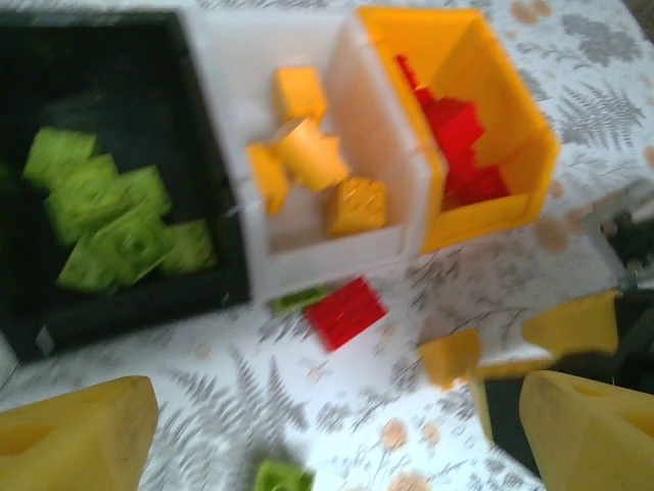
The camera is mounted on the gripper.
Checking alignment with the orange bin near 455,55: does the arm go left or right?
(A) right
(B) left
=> A
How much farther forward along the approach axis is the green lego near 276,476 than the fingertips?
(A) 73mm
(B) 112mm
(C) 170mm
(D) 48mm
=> A
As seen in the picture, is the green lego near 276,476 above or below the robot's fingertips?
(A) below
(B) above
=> A
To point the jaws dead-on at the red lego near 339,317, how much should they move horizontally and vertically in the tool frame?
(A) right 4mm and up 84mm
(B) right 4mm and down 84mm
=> B
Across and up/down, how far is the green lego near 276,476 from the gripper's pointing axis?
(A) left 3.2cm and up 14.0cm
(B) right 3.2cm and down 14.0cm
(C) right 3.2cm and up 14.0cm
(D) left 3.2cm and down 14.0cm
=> D
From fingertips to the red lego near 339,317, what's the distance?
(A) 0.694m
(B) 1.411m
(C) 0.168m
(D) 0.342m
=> C
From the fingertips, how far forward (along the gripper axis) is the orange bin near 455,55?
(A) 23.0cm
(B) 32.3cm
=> B
